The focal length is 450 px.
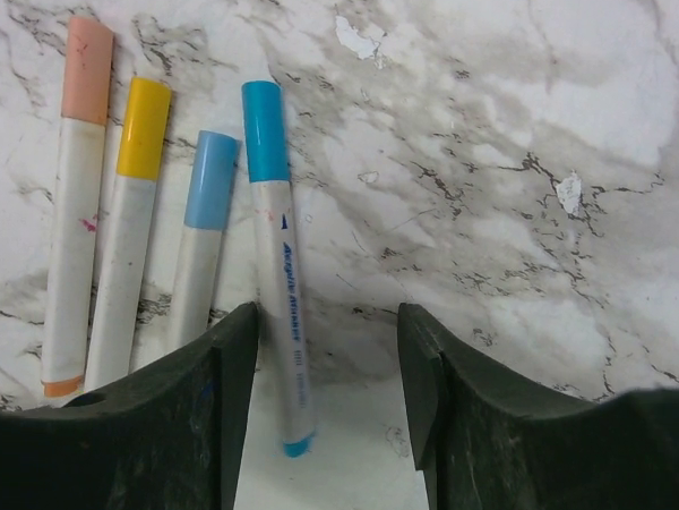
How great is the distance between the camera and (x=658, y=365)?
150mm

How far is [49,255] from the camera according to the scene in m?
0.155

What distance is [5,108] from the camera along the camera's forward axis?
14.9 cm

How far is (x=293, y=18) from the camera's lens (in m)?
0.142

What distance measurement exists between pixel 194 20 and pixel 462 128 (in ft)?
0.305

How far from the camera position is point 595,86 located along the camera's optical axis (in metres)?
0.140

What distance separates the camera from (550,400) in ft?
0.225

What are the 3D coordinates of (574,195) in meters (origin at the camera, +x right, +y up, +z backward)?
(0.077, 0.020, -0.145)

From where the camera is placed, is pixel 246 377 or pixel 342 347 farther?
pixel 342 347

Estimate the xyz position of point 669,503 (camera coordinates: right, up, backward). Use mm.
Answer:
(25, -19, -33)

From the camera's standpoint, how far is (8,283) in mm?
157

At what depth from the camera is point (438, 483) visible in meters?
0.096

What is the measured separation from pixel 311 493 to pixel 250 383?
0.180ft

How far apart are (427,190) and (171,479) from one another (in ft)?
0.357

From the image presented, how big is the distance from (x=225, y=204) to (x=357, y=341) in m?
0.064

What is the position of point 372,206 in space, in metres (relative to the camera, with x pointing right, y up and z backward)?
(0.011, 0.016, -0.148)

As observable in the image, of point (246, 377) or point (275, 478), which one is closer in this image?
point (246, 377)

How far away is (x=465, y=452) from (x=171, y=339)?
109mm

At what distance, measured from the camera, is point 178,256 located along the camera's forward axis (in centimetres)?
14.9

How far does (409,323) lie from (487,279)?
36mm
